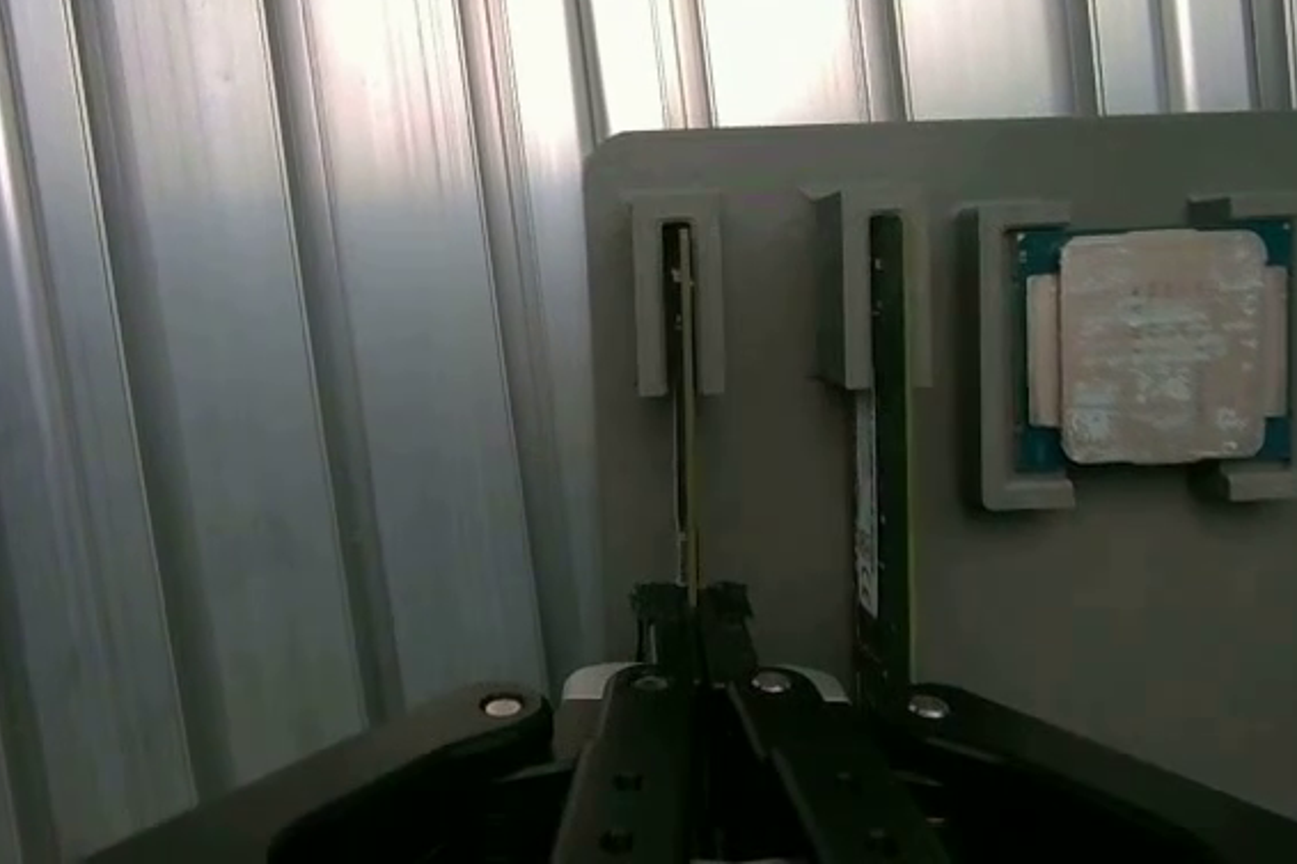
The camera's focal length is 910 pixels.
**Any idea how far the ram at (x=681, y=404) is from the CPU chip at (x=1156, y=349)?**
8.8 centimetres

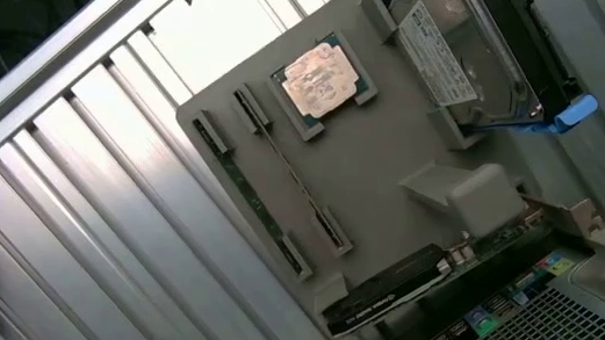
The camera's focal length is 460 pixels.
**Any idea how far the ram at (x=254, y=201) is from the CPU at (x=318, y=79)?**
10.0 centimetres

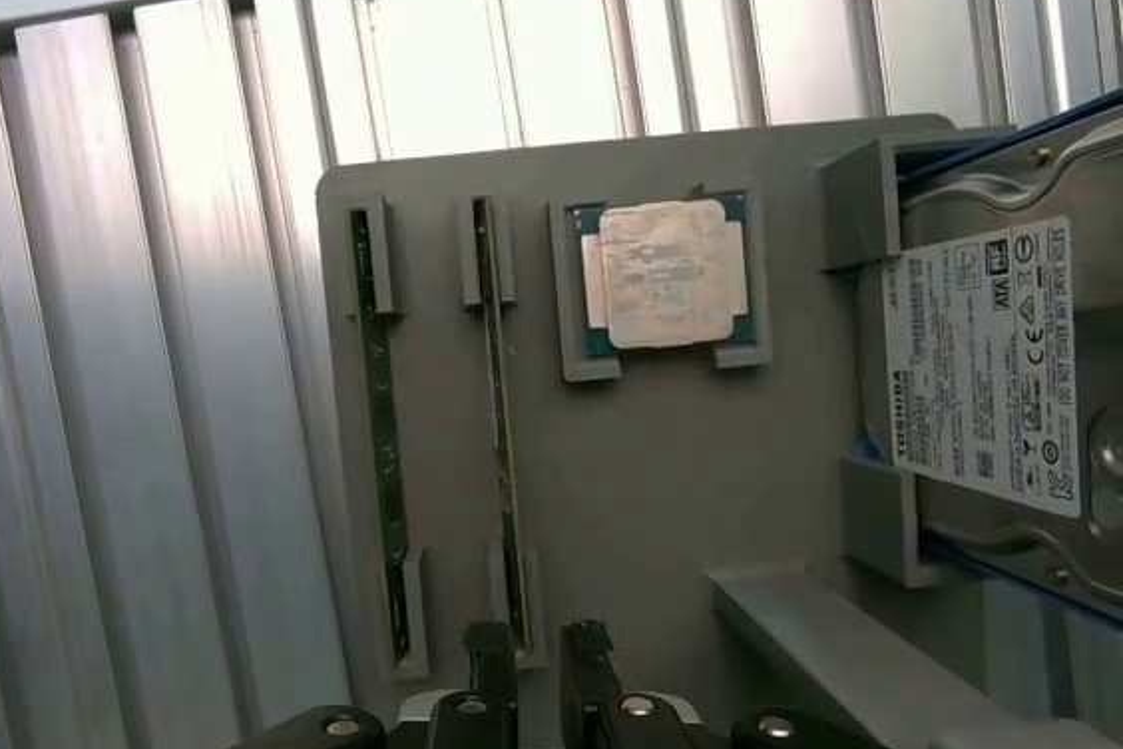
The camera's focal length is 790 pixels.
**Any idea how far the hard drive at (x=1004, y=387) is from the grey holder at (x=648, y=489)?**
10.6 centimetres

